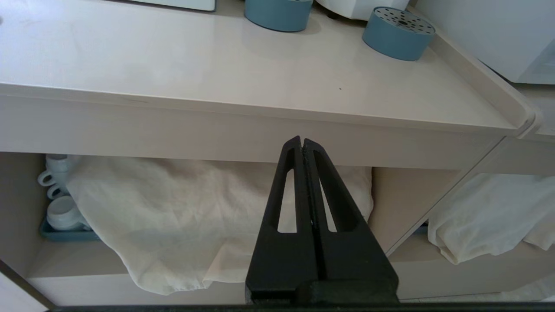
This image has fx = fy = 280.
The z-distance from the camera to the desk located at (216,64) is 370 millimetres.
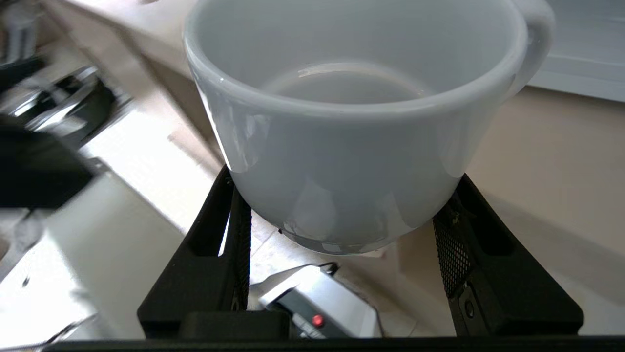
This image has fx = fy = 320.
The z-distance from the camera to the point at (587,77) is 291 millimetres.
